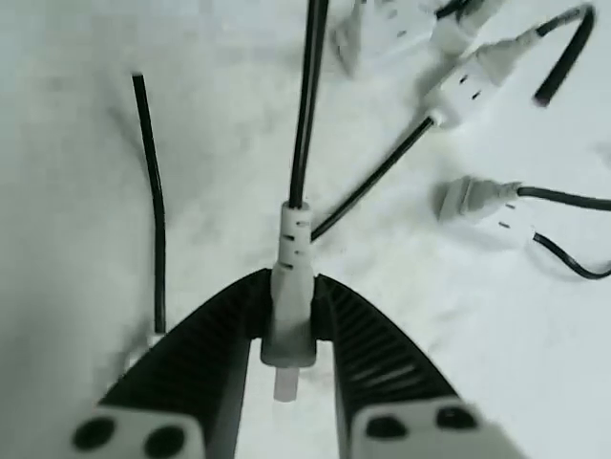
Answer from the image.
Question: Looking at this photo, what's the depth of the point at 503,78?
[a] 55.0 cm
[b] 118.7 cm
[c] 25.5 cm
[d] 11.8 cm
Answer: [c]

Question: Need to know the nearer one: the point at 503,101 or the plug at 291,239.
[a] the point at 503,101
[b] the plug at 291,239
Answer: [b]

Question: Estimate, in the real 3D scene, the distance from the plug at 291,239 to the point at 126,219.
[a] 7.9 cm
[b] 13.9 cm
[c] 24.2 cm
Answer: [b]

